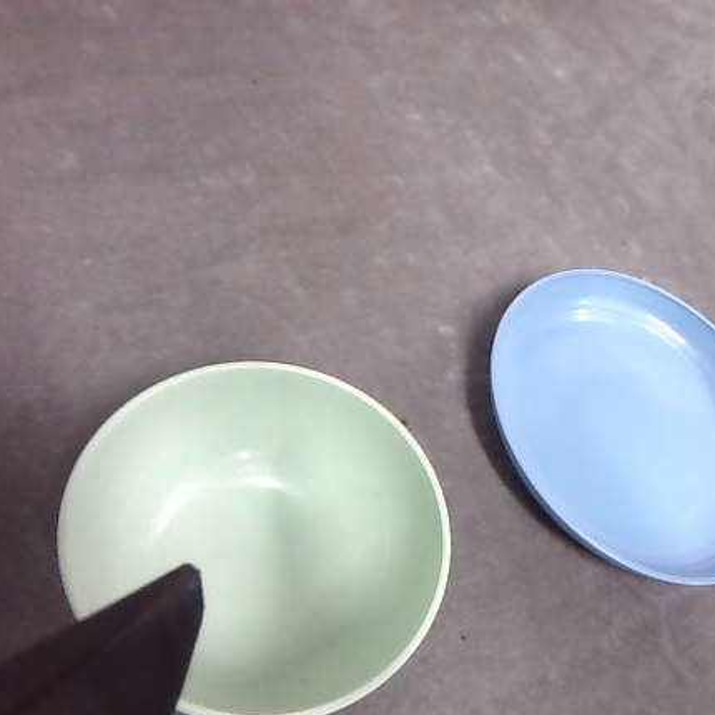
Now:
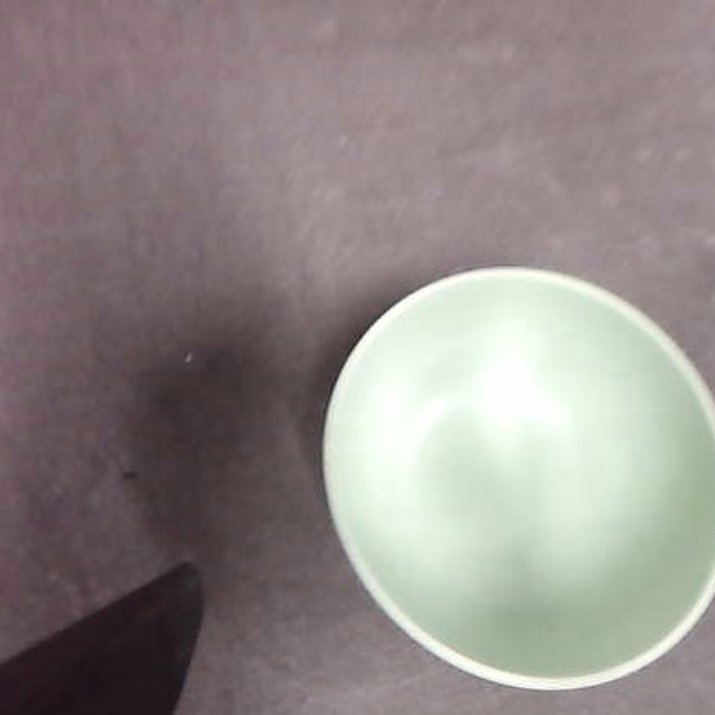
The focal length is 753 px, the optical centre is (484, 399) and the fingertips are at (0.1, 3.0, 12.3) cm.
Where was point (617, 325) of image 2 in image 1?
[347, 402]
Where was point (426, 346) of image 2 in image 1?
[164, 438]
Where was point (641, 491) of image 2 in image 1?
[378, 546]
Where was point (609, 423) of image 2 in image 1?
[349, 489]
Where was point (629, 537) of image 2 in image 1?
[371, 588]
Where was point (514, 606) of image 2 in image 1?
[268, 665]
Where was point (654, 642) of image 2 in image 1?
[383, 668]
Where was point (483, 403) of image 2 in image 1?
[229, 485]
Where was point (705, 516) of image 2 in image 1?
[427, 558]
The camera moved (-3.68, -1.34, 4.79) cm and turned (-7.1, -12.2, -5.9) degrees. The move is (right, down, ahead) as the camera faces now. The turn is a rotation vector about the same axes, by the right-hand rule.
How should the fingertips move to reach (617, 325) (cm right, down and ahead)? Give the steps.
Same point in image 1: (347, 402)
Lens distortion: small
Without the rotation = (347, 402) rotated by (7.1, 12.2, 5.9) degrees = (514, 303)
Shift in x = 514 - 617 = -103 px
Pixels from centre = 514 - 484 = 30 px
Depth = (focal length * move right - pixels from centre * move ahead) / shift = (753 * (-3.68) - 30 * 4.79) / (-103) = (-2771.04 - 143.7) / (-103) = -2914.74 / (-103) = 28.3 cm
Right of the camera = (x - centre x) * depth / focal length = (617 - 484) * 28.3 / 753 = 5.0 cm
Down from the camera = (y - centre y) * depth / focal length = (325 - 399) * 28.3 / 753 = -2.8 cm
Offset = (right, down, depth) - fingertips = (5.0, -2.8, 28.3) - (0.1, 3.0, 12.3) = (4.9, -5.8, 16.0) cm
If I closed now, would that point be between the fingertips? no
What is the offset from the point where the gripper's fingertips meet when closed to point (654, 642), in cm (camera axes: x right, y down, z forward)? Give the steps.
Same point in image 1: (383, 668)
Lens distortion: small
Without the rotation = (383, 668) rotated by (7.1, 12.2, 5.9) degrees = (523, 562)
Shift in x = 523 - 654 = -131 px
Pixels from centre = 523 - 484 = 39 px
Depth = (focal length * move right - pixels from centre * move ahead) / shift = (753 * (-3.68) - 39 * 4.79) / (-131) = (-2771.04 - 186.81) / (-131) = -2957.85 / (-131) = 22.6 cm
Right of the camera = (x - centre x) * depth / focal length = (654 - 484) * 22.6 / 753 = 5.1 cm
Down from the camera = (y - centre y) * depth / focal length = (642 - 399) * 22.6 / 753 = 7.3 cm
Offset = (right, down, depth) - fingertips = (5.1, 7.3, 22.6) - (0.1, 3.0, 12.3) = (5.0, 4.3, 10.3) cm
If I closed now, would that point be between the fingertips? no
